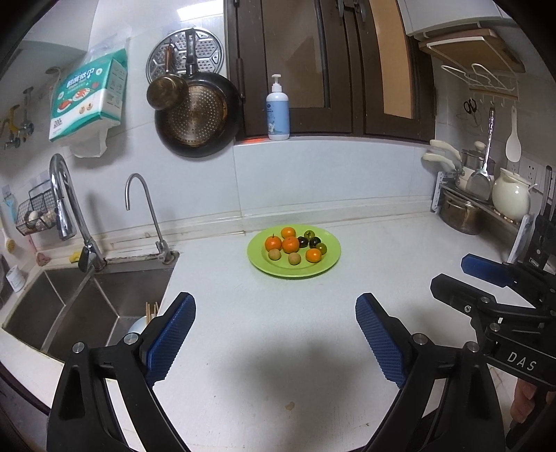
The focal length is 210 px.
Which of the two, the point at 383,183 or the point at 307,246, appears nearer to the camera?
the point at 307,246

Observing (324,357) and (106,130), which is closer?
(324,357)

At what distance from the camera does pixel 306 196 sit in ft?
1.975

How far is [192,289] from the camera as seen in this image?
0.411m

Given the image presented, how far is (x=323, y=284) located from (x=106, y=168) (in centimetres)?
66.3

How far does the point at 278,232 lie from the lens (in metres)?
0.569

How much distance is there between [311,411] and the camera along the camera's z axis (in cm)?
19.8

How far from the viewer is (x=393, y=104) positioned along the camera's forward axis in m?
0.552

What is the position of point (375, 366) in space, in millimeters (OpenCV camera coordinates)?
(144, 187, 240)

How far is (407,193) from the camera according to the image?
25.27 inches

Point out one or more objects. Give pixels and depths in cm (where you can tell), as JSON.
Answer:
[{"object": "cream jar", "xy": [511, 196]}, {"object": "steel sink", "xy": [87, 306]}, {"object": "pump bottle", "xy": [278, 111], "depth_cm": 47.9}, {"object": "green plate", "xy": [325, 266], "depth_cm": 43.2}, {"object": "pot rack", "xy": [491, 211]}]

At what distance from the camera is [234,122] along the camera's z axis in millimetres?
453

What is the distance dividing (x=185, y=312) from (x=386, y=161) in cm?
67.7

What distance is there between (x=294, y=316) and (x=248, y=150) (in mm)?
408

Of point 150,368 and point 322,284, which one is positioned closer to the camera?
point 150,368

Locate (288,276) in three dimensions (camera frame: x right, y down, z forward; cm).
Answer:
(2.5, 7.9, 41.0)

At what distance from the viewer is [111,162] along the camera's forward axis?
0.455m

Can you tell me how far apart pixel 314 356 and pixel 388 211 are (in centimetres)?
55.9
